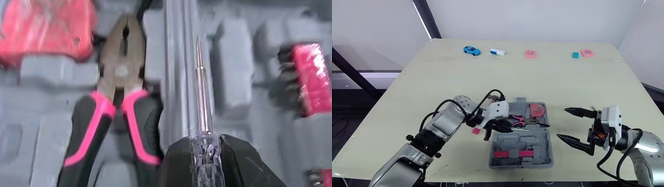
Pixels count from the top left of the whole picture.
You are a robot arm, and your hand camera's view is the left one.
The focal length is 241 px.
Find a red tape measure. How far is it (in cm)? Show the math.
Position in the image: (44, 15)
Endpoints: (1, 26), (95, 18)
Size in the image = √((95 − 1)² + (26 − 18)²) = 94 px
Physical size ≈ 6.0 cm
Depth = focal length × physical size / size in the image = 241 × 6.0 / 94 = 15.4 cm
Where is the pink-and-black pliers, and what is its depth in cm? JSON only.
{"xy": [100, 112], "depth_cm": 12.8}
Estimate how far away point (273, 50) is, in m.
0.148
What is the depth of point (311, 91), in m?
0.135
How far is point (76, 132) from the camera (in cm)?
12.6
